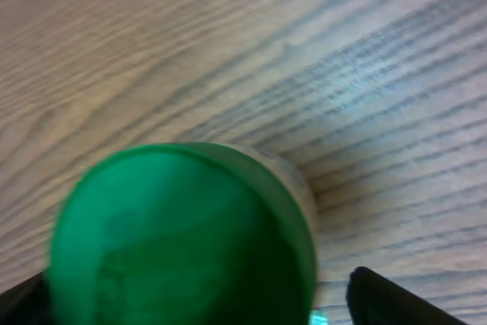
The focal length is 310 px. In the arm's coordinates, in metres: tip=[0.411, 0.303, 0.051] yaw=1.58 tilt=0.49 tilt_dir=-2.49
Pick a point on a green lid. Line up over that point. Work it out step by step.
Green lid: at (183, 261)
Spot straight below the gripper: (212, 281)
Error right in the image ≈ 0.003 m
Error up in the image ≈ 0.017 m
Image right, in the arm's axes = (cos(yaw), sin(yaw)) = (cos(1.58), sin(1.58)) = (-0.009, 1.000)
Image up, in the arm's axes = (-sin(yaw), cos(yaw)) = (-1.000, -0.009)
Move = error right × image right + error up × image up = 0.003 × (-0.009, 1.000) + 0.017 × (-1.000, -0.009) = (-0.017, 0.003) m
New position = tip + move = (0.411, 0.303) + (-0.017, 0.003) = (0.394, 0.306) m
Length of the move = √((-0.017)² + 0.003²) = 0.017 m
Lined up before the move (within 0.02 m)? 0.017 < 0.02, so yes
